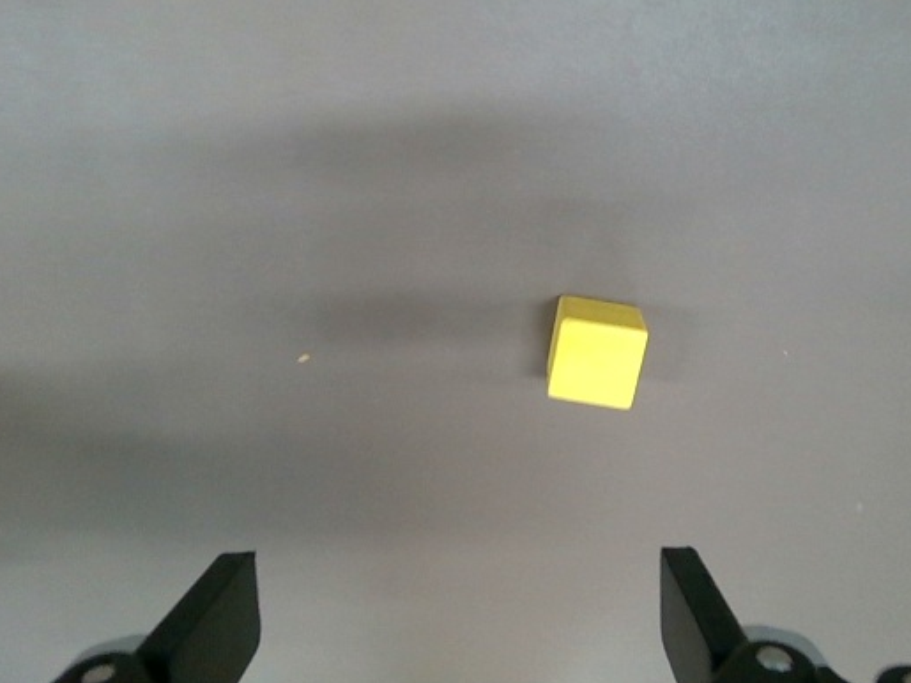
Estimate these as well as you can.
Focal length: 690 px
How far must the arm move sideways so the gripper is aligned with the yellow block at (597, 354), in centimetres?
Right 6.6 cm
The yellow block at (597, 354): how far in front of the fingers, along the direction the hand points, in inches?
9.3 in
